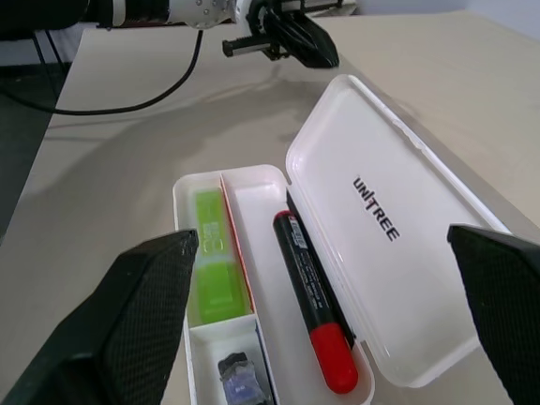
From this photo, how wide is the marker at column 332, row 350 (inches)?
0.6
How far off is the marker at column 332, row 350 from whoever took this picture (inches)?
7.2
